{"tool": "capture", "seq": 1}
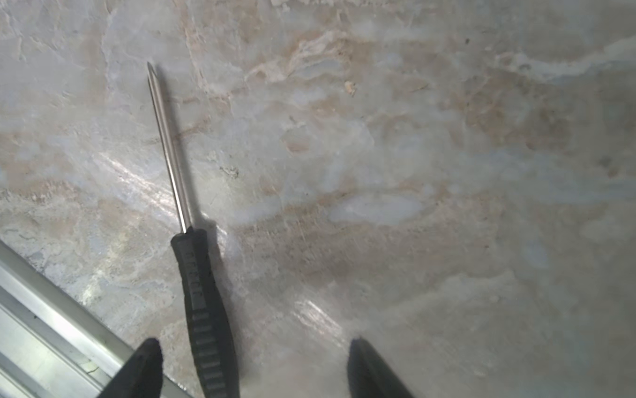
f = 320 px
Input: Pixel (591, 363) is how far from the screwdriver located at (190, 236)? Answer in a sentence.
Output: From the screwdriver located at (190, 236) to pixel (591, 363) it is 17.1cm.
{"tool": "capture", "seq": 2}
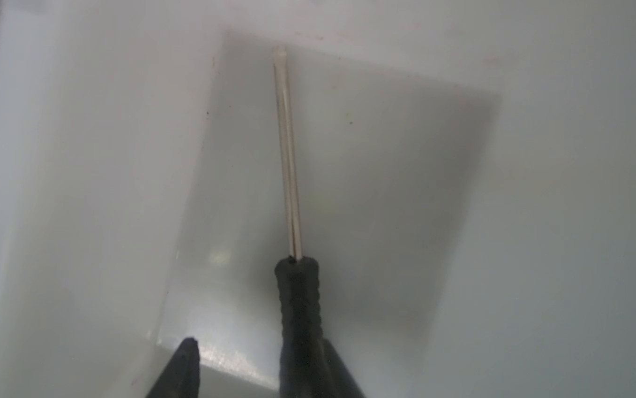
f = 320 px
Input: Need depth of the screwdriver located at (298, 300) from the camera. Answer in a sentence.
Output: The image puts the screwdriver located at (298, 300) at a depth of 10.7cm.
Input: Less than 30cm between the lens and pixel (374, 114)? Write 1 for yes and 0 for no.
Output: 1
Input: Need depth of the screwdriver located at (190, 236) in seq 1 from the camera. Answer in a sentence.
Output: From the look of it, the screwdriver located at (190, 236) in seq 1 is 13.2cm from the camera.
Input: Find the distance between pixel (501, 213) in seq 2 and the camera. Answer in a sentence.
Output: The image puts pixel (501, 213) in seq 2 at a depth of 12.5cm.
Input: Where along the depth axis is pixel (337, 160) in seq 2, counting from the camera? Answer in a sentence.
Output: From where the picture was taken, pixel (337, 160) in seq 2 is about 12.1cm away.
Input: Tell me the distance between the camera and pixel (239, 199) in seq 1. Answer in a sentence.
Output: Pixel (239, 199) in seq 1 sits 13.7cm from the camera.
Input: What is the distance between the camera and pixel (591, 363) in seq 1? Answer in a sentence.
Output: Pixel (591, 363) in seq 1 is at a depth of 15.2cm.
